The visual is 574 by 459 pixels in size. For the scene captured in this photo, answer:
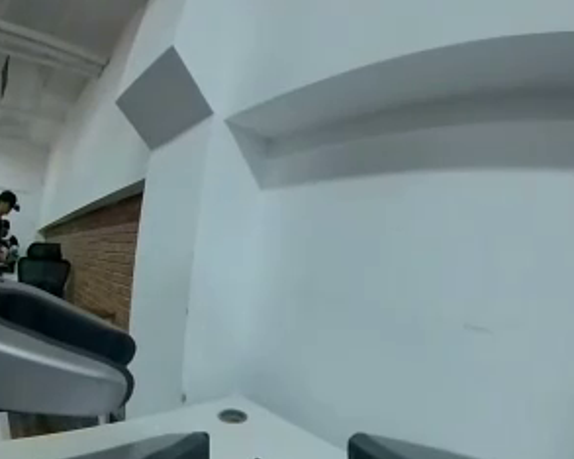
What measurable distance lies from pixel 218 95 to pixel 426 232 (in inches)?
23.99

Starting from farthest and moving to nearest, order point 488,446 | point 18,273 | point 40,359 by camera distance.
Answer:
point 18,273, point 488,446, point 40,359

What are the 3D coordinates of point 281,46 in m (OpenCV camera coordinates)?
(-0.013, -0.433, 0.665)

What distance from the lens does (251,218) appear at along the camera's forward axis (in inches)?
32.50

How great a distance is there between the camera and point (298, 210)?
742 mm

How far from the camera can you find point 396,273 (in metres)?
0.550

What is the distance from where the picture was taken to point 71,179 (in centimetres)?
245.7

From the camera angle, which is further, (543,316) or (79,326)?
(543,316)

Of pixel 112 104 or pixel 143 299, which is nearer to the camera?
pixel 143 299

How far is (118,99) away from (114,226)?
114.5 cm

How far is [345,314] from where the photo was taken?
0.600 m

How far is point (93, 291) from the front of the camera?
1959mm

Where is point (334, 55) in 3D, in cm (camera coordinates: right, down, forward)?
(8.9, -33.9, 55.1)

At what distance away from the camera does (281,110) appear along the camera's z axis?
27.44 inches

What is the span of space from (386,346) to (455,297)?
0.161m

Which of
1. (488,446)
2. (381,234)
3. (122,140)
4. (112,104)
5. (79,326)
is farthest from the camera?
(112,104)

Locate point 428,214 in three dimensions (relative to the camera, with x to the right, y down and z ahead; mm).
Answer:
(265, -34, 534)

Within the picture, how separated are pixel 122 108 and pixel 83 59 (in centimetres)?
220.6

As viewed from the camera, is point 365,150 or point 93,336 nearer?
point 93,336

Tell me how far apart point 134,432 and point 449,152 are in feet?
2.637

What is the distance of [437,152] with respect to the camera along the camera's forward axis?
1.777ft

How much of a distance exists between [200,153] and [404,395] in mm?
731

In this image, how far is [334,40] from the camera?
56.0 centimetres
